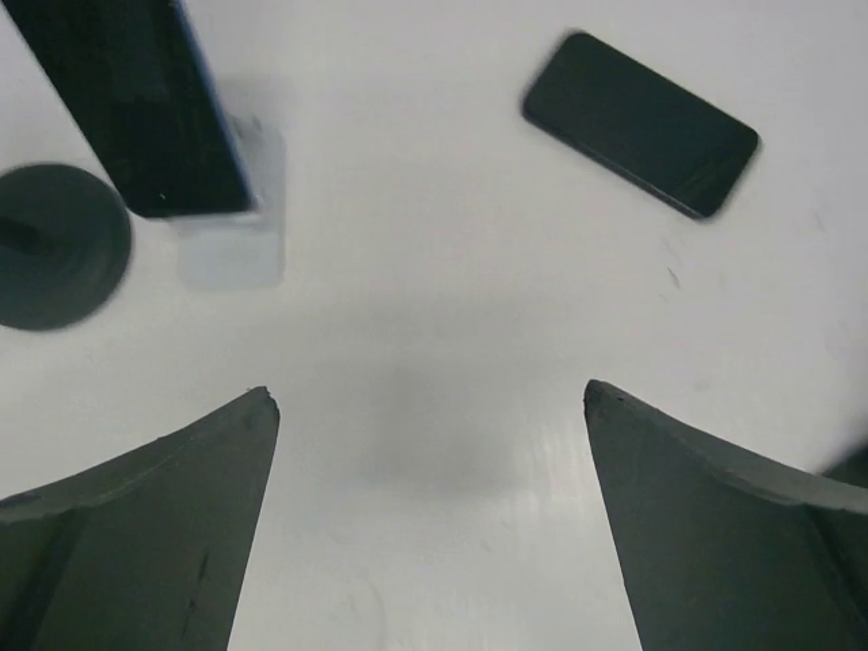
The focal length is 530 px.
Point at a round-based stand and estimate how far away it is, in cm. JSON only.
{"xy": [64, 223], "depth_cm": 33.3}
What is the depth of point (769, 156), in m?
0.34
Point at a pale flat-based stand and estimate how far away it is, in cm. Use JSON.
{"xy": [231, 251], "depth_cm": 34.0}
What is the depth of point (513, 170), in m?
0.35
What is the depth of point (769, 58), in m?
0.35
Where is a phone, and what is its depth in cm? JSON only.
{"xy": [594, 98], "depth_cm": 34.5}
